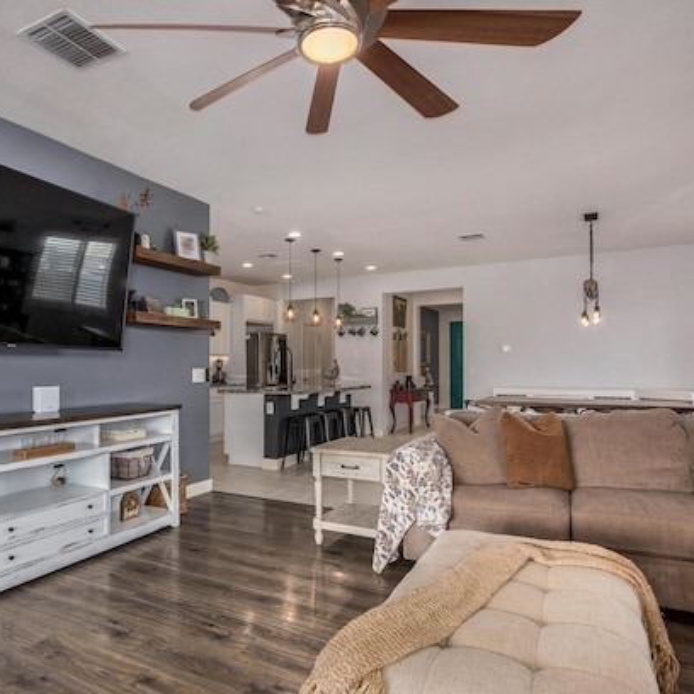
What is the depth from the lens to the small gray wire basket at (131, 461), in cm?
375.6
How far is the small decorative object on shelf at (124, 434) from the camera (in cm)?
369.3
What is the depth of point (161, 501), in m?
4.12
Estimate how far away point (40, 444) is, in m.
3.18
